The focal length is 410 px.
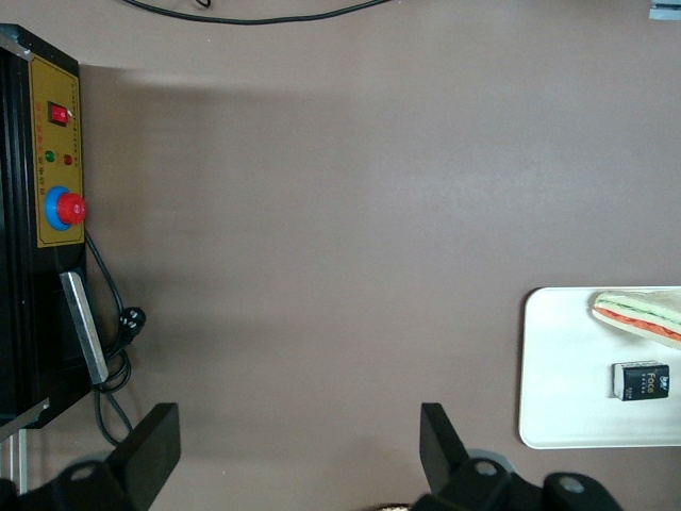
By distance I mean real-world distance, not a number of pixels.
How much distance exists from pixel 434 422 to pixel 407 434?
561 mm

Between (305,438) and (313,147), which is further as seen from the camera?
(305,438)

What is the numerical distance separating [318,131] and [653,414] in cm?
67.1

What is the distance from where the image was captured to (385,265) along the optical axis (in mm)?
600

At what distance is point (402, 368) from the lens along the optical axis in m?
0.622

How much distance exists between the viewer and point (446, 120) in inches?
22.90

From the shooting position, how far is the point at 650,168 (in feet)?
1.982

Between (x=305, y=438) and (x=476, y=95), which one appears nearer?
(x=476, y=95)

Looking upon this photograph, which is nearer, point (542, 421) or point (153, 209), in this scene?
point (153, 209)

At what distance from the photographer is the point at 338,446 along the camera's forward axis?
63.1 centimetres

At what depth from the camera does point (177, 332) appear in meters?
0.597

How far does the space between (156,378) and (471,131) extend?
58.1 centimetres

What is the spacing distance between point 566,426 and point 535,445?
0.056 m

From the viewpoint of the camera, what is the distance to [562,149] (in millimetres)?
593

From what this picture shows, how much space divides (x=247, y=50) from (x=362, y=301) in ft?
1.260

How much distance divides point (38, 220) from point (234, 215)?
0.225 meters

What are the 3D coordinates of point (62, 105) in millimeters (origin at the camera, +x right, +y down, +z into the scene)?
(-341, -188, 497)

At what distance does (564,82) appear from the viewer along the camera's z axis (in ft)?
1.914

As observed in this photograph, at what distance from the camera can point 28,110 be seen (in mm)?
438

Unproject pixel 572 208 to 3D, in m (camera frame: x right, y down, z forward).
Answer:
(0.337, -0.078, 0.603)

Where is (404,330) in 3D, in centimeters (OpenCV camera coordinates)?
(9.1, 10.3, 61.4)
